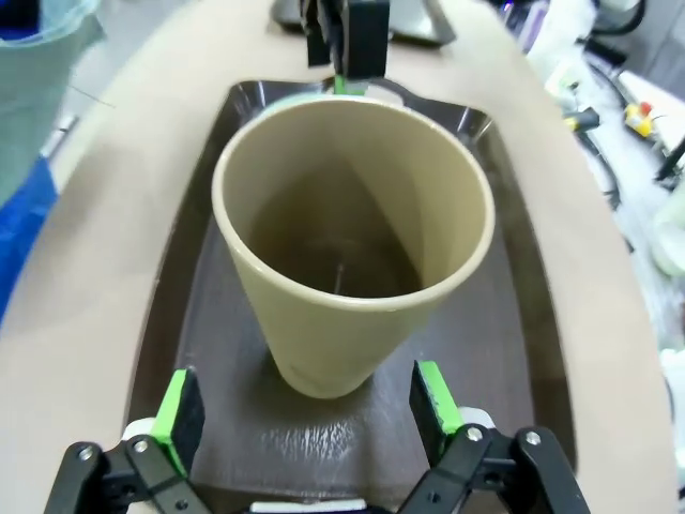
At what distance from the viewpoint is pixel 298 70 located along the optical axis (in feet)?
1.454

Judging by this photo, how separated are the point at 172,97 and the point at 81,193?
6.30 inches

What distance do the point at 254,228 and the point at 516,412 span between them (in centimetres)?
21.9

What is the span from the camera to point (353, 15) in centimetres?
19.8

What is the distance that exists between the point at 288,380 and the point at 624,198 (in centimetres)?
75.1

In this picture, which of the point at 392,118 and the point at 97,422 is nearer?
the point at 392,118

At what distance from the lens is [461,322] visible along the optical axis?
275mm

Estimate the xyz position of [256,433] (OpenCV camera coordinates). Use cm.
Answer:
(-4.8, 10.3, 22.1)

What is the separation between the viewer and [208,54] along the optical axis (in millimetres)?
453

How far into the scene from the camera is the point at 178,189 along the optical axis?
1.060ft

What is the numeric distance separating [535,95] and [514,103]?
6.6 centimetres

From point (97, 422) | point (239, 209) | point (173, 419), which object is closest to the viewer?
point (173, 419)

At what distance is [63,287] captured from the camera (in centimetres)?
26.1

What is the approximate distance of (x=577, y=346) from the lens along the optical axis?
0.280 m

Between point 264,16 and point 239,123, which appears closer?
point 239,123

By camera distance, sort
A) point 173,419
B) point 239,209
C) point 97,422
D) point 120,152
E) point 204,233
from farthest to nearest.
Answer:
point 120,152, point 204,233, point 97,422, point 239,209, point 173,419

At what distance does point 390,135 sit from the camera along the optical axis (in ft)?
0.481

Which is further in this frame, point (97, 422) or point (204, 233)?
point (204, 233)

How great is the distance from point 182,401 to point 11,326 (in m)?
0.251

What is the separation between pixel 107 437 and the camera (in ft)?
0.681

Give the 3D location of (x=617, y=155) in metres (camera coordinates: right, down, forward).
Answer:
(0.649, -0.251, 0.702)

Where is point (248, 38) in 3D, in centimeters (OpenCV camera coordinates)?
(-12.4, -32.7, 48.5)

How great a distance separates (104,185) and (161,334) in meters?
0.181
